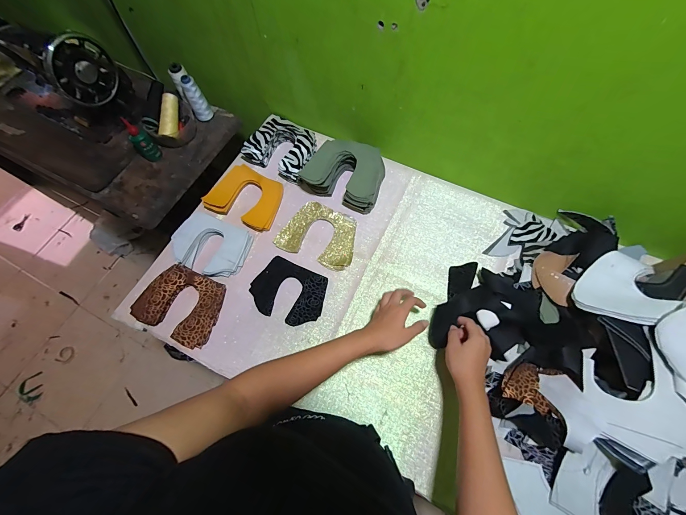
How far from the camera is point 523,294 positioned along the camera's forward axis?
0.563 m

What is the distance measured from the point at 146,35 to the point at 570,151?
1.053 m

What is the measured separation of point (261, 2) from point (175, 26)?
1.124 feet

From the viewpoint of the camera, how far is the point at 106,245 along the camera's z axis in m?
1.437

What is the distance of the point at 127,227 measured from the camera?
1.415 meters

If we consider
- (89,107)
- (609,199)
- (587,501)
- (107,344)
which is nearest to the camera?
(587,501)

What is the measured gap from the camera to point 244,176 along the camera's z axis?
69.3cm

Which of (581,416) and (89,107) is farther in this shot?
(89,107)

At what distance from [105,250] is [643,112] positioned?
1912 millimetres

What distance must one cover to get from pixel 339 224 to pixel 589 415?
535mm

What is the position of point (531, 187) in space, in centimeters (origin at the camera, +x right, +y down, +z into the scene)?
(39.4, -14.6, 61.7)

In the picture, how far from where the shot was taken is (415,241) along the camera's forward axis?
0.656 meters

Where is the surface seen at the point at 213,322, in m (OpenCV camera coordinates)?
(-0.263, 0.133, 0.596)

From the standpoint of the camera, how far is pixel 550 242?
61.7cm

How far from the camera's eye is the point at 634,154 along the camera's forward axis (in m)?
0.476

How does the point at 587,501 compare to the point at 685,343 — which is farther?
the point at 587,501

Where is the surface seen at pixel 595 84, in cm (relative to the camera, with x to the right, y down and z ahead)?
(35.4, -24.2, 41.2)

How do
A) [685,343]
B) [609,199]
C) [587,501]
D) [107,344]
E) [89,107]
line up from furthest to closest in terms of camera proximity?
1. [107,344]
2. [89,107]
3. [609,199]
4. [587,501]
5. [685,343]

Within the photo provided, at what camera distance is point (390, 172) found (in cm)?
72.3

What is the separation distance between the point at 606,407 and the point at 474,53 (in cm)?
57.1

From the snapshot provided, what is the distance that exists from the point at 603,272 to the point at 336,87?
0.632 m

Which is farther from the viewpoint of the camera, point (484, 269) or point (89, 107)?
point (89, 107)

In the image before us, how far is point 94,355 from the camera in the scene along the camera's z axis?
1333mm
